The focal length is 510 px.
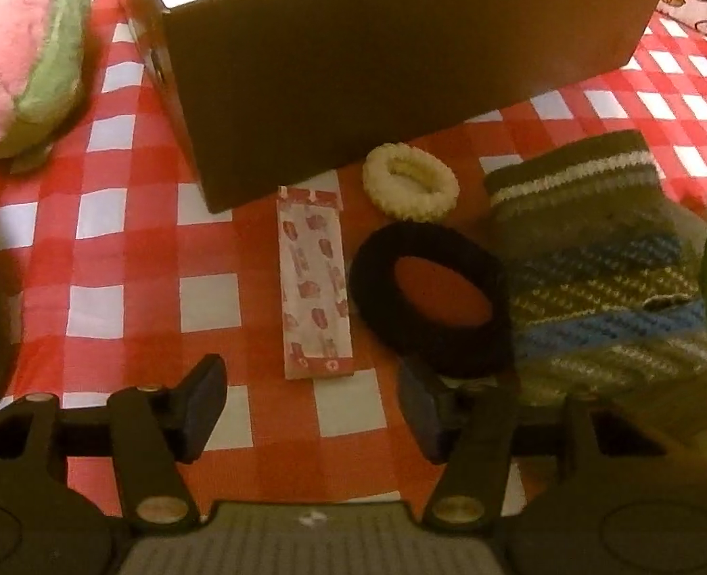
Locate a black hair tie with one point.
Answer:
(428, 306)

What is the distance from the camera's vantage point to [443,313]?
0.749 ft

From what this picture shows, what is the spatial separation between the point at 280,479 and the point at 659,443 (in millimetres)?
153

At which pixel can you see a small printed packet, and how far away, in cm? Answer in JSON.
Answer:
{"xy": [314, 286], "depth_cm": 22.2}

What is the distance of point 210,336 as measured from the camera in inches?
8.62

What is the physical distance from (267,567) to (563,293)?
179 millimetres

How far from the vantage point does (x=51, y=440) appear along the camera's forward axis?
74 millimetres

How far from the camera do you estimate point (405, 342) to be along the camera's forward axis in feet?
0.717

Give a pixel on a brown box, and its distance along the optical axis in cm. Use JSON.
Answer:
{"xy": [394, 63], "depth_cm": 21.4}

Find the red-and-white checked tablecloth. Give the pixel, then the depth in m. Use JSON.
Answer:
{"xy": [137, 211], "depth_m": 0.240}

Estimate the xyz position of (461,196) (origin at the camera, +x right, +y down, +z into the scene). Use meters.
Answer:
(0.058, -0.048, 0.263)

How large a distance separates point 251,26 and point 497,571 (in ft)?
0.570

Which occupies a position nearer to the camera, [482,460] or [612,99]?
[482,460]

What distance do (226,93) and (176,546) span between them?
0.168 metres

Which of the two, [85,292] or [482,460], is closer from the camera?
[482,460]

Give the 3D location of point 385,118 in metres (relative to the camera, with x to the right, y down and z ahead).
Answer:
(0.017, -0.086, 0.247)

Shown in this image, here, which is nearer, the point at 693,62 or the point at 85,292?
the point at 85,292

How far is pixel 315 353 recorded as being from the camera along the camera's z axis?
210mm

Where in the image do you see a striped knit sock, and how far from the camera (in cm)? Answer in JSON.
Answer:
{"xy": [605, 271], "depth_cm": 19.5}

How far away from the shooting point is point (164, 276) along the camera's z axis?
0.228 metres

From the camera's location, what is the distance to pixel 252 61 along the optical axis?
17.3cm

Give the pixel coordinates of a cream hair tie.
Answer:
[411, 183]

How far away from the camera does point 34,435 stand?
72 millimetres
